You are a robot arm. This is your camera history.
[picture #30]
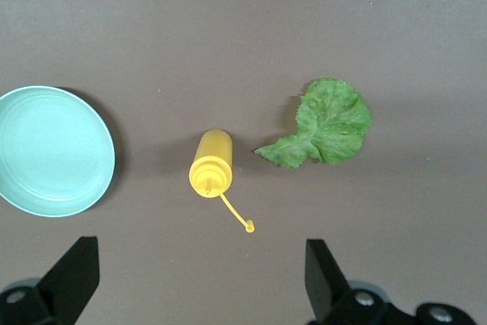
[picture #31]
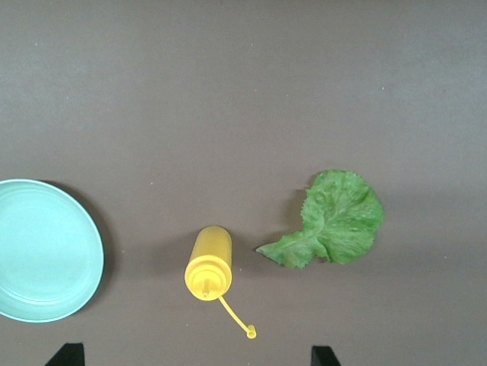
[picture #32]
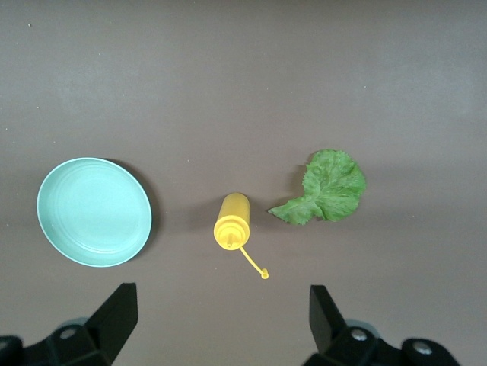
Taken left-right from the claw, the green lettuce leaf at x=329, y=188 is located 16 centimetres right.
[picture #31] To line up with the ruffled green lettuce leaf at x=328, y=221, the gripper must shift right.
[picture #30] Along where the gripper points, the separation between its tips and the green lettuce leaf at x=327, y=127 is 34 centimetres.
